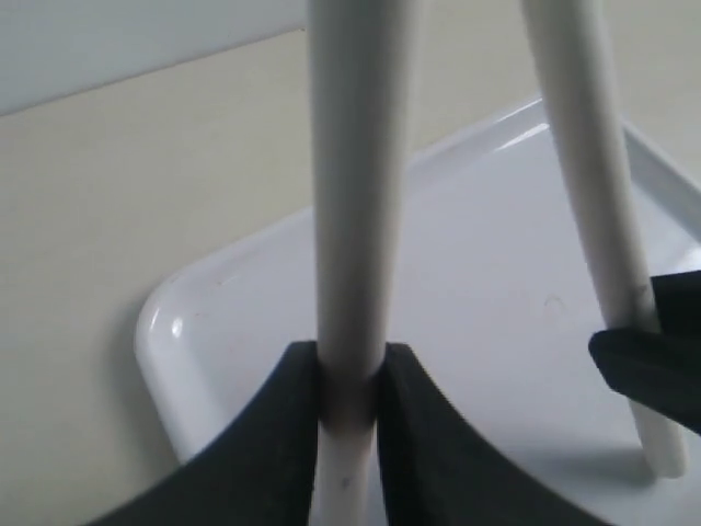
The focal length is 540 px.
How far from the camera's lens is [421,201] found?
0.26m

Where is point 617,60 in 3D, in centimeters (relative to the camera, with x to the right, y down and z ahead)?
(15.8, -10.4, 32.0)

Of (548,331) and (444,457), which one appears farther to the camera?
(548,331)

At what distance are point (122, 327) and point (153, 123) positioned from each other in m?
0.11

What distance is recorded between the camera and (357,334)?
0.10m

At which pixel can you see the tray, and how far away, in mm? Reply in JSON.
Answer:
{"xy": [185, 362], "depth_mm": 214}

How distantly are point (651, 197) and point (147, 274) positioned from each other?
0.786ft

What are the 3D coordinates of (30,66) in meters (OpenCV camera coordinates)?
(-0.163, -0.088, 0.279)

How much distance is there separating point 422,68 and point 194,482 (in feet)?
0.92

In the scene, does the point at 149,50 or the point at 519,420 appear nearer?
the point at 519,420

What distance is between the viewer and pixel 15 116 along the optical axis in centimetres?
27.7

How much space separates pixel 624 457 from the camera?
0.20 meters

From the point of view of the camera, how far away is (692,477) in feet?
0.66

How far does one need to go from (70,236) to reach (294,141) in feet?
0.37

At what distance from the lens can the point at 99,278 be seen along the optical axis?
23.3cm

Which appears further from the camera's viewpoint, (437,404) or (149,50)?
(149,50)

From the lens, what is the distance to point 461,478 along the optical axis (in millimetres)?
69

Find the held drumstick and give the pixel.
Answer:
(353, 196)

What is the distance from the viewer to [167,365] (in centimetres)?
21.2
